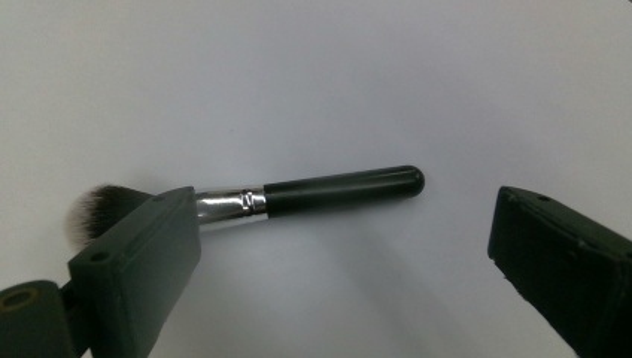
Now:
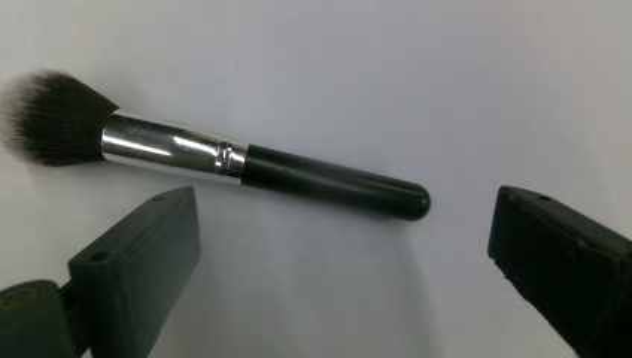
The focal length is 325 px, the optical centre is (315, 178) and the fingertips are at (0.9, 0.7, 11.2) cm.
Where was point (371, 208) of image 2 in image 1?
[373, 198]
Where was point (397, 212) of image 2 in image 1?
[398, 193]
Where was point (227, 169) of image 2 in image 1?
[253, 209]
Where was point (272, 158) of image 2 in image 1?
[285, 188]
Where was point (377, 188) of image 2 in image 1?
[375, 180]
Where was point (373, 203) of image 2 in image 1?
[376, 193]
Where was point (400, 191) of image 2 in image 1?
[394, 175]
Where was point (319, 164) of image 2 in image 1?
[323, 179]
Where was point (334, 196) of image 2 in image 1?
[344, 199]
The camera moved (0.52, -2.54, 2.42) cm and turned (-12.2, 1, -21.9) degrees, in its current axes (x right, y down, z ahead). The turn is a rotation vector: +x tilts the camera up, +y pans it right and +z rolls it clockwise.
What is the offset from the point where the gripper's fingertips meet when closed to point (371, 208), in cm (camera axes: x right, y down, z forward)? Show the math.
In image 1: (373, 198)
Lens distortion: small
Without the rotation = (373, 198) rotated by (12.2, -1, 21.9) degrees = (369, 149)
Disparity in y = 149 − 208 = -59 px
Pixels from centre = 149 − 178 = -29 px
Depth = (focal length × move down − pixels from centre × move ahead) ÷ disparity = (325 × (-2.54) − (-29) × 2.42) ÷ (-59) = (-825.5 − (-70.18)) ÷ (-59) = -755.32 ÷ (-59) = 12.8 cm
Right of the camera = (x − centre x) × depth ÷ focal length = (371 − 315) × 12.8 ÷ 325 = 2.2 cm
Down from the camera = (y − centre y) × depth ÷ focal length = (208 − 178) × 12.8 ÷ 325 = 1.2 cm
From the fingertips = (right, down, depth) − fingertips = (2.2, 1.2, 12.8) − (0.9, 0.7, 11.2) = (1.3, 0.5, 1.6) cm
Is that point where the fingertips would close? maybe
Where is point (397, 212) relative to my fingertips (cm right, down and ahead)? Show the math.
In image 1: (398, 193)
Lens distortion: small
Without the rotation = (398, 193) rotated by (12.2, -1, 21.9) degrees = (394, 154)
Disparity in y = 154 − 212 = -58 px
Pixels from centre = 154 − 178 = -24 px
Depth = (focal length × move down − pixels from centre × move ahead) ÷ disparity = (325 × (-2.54) − (-24) × 2.42) ÷ (-58) = (-825.5 − (-58.08)) ÷ (-58) = -767.42 ÷ (-58) = 13.2 cm
Right of the camera = (x − centre x) × depth ÷ focal length = (397 − 315) × 13.2 ÷ 325 = 3.3 cm
Down from the camera = (y − centre y) × depth ÷ focal length = (212 − 178) × 13.2 ÷ 325 = 1.4 cm
From the fingertips = (right, down, depth) − fingertips = (3.3, 1.4, 13.2) − (0.9, 0.7, 11.2) = (2.4, 0.7, 2.0) cm
Is that point where the fingertips would close? no
